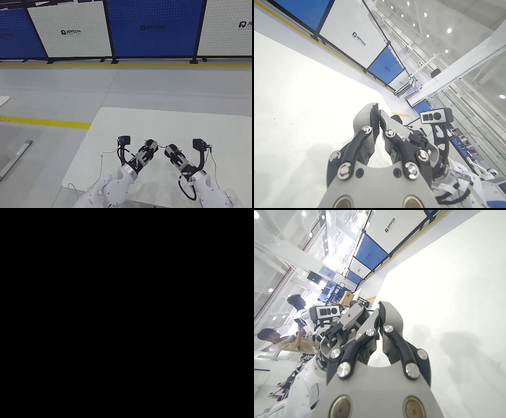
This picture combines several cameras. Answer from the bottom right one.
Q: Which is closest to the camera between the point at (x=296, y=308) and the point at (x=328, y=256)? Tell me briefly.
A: The point at (x=296, y=308) sits closer.
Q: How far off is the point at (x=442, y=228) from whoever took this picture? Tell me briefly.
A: I'd say 4.4 ft.
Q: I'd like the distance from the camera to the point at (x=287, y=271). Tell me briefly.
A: Maybe 15.4 ft.
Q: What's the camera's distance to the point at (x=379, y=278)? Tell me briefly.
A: 9.2 ft or so.
